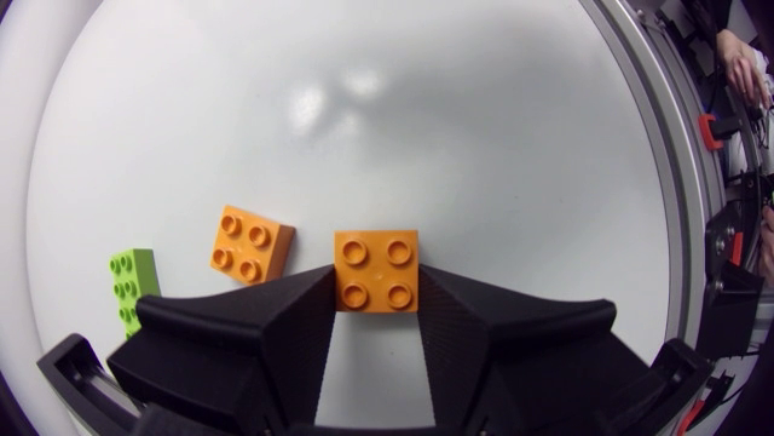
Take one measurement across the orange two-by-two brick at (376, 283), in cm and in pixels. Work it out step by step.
Real size ≈ 3.2 cm
Endpoints: (376, 230), (376, 313)
Size in the image = 313 − 230 = 83 px
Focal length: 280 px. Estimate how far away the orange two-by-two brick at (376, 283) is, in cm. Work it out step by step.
Depth = focal length × real size / size in the image = 280 × 3.2 / 83 = 10.8 cm
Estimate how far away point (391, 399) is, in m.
0.113
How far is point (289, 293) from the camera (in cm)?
6.1
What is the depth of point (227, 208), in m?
0.114
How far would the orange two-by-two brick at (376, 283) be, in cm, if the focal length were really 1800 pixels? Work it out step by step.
Depth = focal length × real size / size in the image = 1800 × 3.2 / 83 = 69.4 cm
